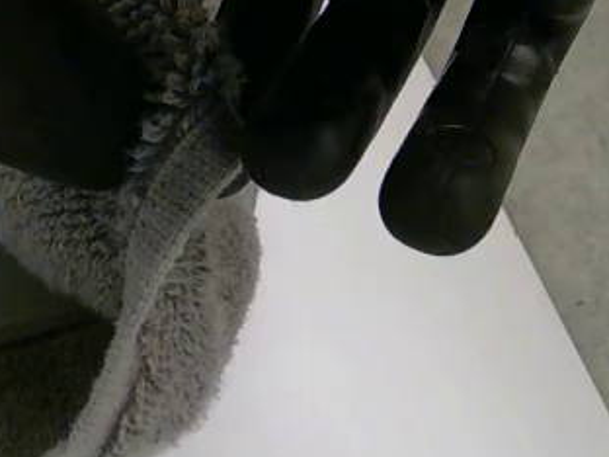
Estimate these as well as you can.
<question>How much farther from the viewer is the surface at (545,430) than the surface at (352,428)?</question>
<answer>Roughly 179 millimeters</answer>
